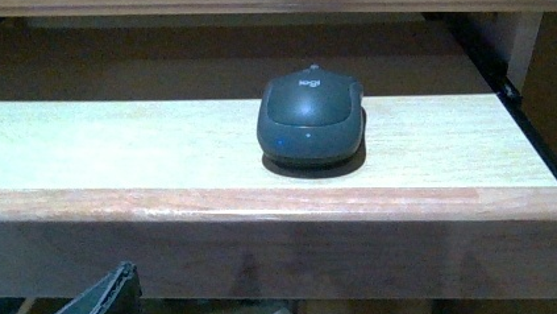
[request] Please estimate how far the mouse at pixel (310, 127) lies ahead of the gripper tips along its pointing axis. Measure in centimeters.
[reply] 15.7
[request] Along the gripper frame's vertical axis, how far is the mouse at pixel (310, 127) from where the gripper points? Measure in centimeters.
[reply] 4.3 down
